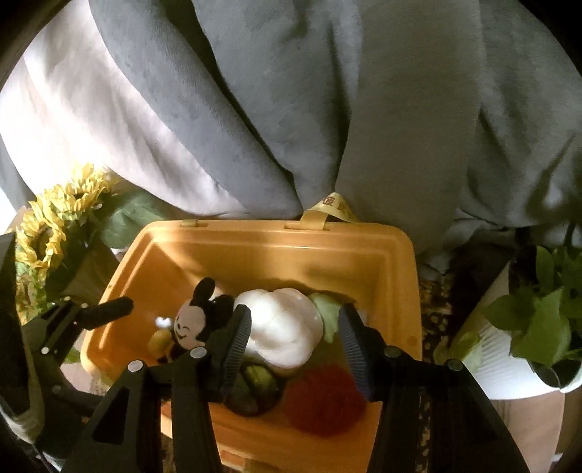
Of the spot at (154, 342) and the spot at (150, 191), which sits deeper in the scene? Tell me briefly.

That's the spot at (150, 191).

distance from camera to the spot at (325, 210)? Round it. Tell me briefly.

Roughly 17 cm from the viewpoint.

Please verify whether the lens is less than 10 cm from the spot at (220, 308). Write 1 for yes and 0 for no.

0

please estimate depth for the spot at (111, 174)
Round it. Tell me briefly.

It's about 21 cm away.

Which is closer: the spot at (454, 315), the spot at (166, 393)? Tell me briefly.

That's the spot at (166, 393).

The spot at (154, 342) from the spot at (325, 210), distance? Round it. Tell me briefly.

roughly 23 cm

